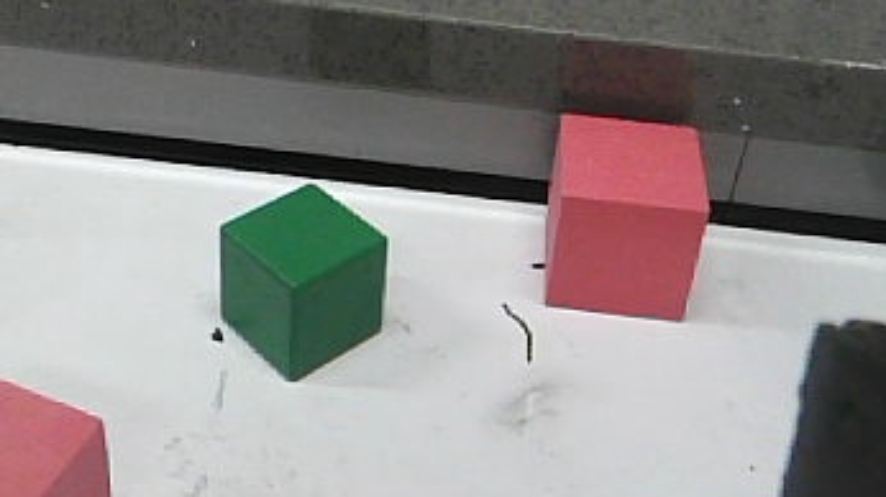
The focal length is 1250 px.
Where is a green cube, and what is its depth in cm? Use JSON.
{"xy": [303, 265], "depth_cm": 47.6}
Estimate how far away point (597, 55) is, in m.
0.549
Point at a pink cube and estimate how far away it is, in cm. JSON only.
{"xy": [628, 208], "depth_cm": 50.4}
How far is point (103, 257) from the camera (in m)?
0.546
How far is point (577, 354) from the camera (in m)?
0.516
